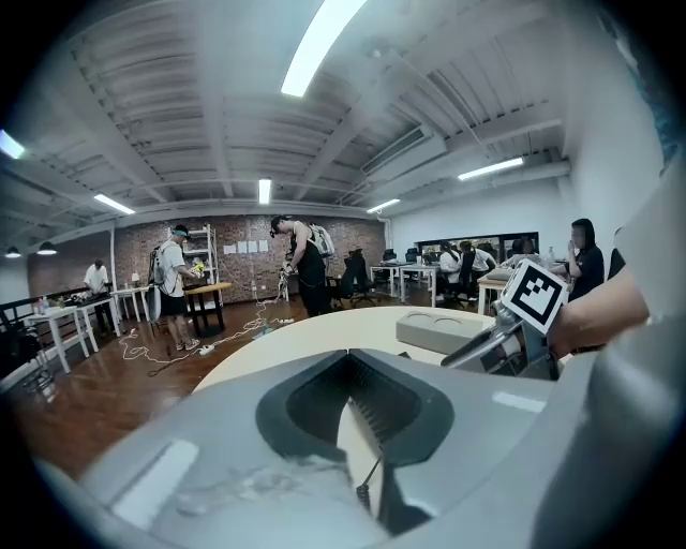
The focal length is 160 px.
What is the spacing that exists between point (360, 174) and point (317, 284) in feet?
9.912

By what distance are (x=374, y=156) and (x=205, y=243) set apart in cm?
429.5

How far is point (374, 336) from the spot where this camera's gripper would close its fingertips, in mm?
477

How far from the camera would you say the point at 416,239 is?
504.7cm

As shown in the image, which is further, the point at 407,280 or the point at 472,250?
the point at 407,280

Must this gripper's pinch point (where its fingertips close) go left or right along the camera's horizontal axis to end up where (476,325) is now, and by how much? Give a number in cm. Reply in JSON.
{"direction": "right", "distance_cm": 36.0}

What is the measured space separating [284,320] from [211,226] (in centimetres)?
310.2

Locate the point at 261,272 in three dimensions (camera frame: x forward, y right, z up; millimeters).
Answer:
(4009, -2226, -72)

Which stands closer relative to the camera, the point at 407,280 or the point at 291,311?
the point at 291,311

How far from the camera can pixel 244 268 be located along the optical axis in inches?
149.79

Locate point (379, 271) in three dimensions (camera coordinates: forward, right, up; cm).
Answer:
(451.8, 98.5, -4.5)

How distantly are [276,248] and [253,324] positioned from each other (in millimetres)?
2322

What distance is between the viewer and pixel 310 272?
5.651ft

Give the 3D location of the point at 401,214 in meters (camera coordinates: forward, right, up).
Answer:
(5.287, 1.947, 1.915)

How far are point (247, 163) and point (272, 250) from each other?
88.64 inches

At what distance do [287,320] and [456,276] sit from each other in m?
2.956

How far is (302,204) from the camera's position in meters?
4.243

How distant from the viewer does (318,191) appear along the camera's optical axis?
4.142 metres

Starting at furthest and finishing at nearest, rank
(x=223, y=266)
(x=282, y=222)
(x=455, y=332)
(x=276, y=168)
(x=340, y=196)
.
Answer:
(x=340, y=196) > (x=223, y=266) > (x=276, y=168) > (x=282, y=222) > (x=455, y=332)

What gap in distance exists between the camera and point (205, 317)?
88.33 inches

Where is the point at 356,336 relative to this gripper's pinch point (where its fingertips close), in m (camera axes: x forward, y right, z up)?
(0.439, 0.032, -0.181)

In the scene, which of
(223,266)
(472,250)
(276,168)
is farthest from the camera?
(223,266)

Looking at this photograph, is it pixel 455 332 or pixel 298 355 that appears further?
pixel 298 355

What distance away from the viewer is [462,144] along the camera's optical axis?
1.886 metres

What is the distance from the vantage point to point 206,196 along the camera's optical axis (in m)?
3.178

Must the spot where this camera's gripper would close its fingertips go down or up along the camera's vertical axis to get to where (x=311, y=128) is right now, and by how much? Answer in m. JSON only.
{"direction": "up", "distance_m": 2.133}

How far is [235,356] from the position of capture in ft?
1.360
